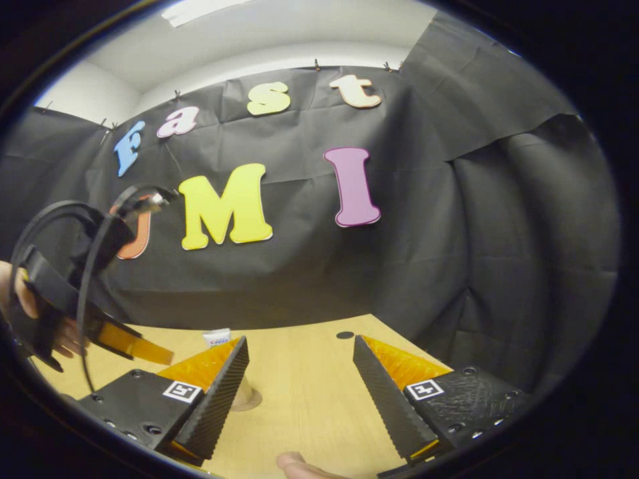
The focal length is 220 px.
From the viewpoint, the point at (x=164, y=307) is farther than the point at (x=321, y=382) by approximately 26.4 centimetres.
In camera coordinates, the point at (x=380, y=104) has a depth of 73.4 centimetres.
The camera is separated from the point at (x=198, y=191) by 71.3 centimetres.
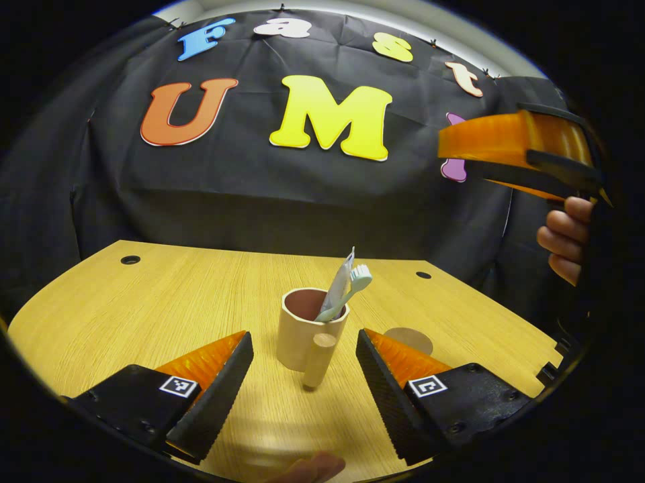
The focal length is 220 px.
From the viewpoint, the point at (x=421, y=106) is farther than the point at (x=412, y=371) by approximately 46.9 centimetres.
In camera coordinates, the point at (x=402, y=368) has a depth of 8.7 centimetres.
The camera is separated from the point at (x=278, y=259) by 53.5 centimetres.
